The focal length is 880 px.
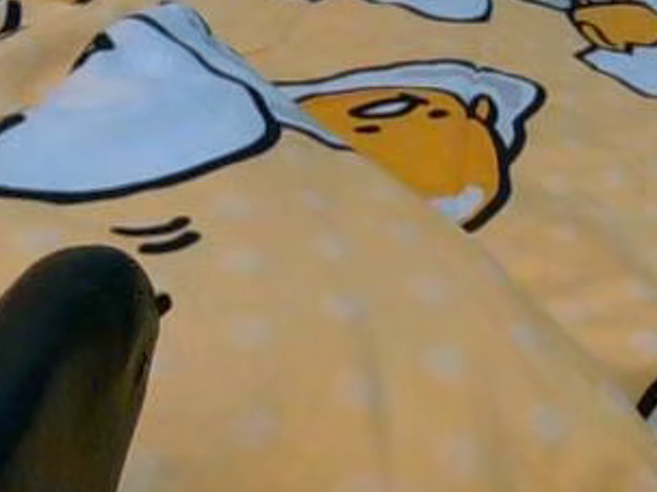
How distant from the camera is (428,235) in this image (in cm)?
27.7

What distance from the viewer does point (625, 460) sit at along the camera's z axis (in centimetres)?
23.0

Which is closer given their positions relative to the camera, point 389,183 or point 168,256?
point 168,256

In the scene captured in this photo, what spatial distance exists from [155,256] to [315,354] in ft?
0.167

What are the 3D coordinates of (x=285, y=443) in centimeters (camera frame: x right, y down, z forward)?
(-1.0, 4.7, 20.9)

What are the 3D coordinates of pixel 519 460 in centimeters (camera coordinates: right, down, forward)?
(4.8, 5.4, 21.9)

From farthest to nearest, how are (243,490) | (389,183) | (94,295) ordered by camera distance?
(389,183), (243,490), (94,295)

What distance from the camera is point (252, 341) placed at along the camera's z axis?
0.222m

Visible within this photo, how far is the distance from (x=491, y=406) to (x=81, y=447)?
162mm

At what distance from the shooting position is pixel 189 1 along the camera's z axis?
0.470 m

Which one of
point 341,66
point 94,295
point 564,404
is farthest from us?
point 341,66

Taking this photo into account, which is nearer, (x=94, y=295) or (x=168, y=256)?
(x=94, y=295)

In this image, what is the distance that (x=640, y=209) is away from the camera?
371mm

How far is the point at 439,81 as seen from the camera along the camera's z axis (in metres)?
0.435

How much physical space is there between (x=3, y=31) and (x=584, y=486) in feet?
0.922

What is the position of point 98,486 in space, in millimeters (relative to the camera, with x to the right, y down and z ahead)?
(-22, 24, 87)

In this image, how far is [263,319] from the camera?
8.96 inches

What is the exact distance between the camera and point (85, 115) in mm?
285

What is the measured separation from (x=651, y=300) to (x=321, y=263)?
0.142m

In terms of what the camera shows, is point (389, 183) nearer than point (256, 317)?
No

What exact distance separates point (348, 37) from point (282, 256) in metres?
0.245

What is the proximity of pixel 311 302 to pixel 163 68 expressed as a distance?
0.125 meters

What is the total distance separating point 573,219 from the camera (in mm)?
353
